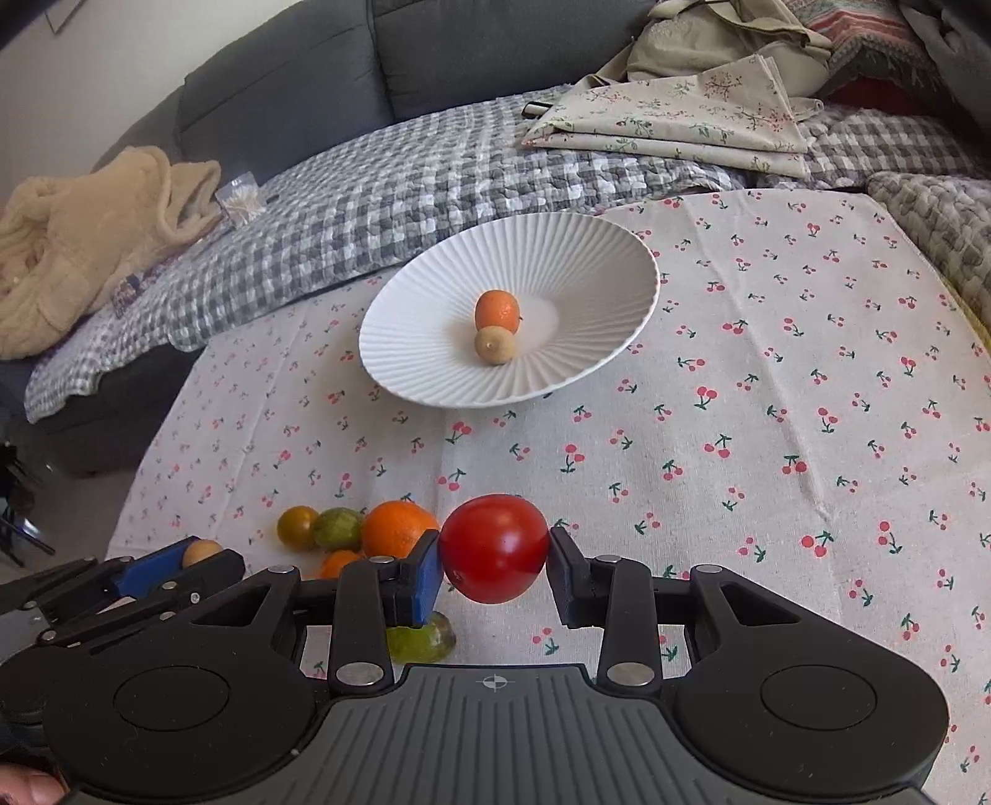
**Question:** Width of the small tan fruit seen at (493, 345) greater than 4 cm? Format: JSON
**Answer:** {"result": false}

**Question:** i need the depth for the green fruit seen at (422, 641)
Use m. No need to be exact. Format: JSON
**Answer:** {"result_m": 0.20}

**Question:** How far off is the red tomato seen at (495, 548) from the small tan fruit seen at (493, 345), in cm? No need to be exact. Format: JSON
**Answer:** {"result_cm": 19}

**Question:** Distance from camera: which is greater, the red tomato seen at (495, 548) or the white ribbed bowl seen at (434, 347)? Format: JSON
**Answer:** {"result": "white ribbed bowl"}

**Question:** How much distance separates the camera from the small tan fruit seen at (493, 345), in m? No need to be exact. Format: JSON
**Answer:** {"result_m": 0.29}

